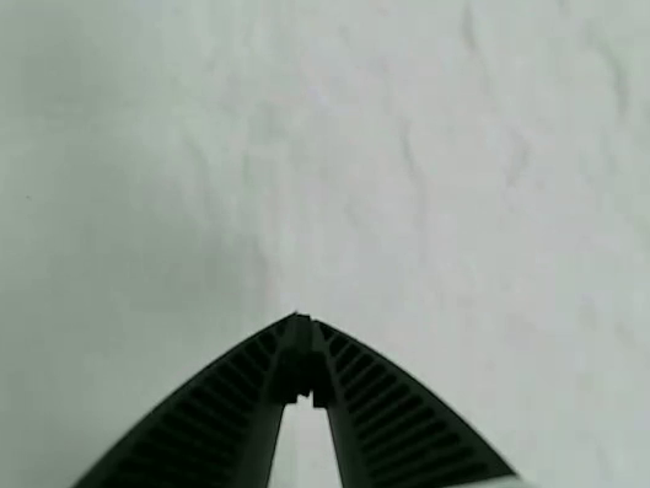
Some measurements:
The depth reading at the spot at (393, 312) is 175 mm.
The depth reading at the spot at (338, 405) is 99 mm.
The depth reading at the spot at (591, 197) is 162 mm.
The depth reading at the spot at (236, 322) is 187 mm.
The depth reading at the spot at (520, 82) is 167 mm.
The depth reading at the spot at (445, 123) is 172 mm.
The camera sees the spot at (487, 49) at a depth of 169 mm.
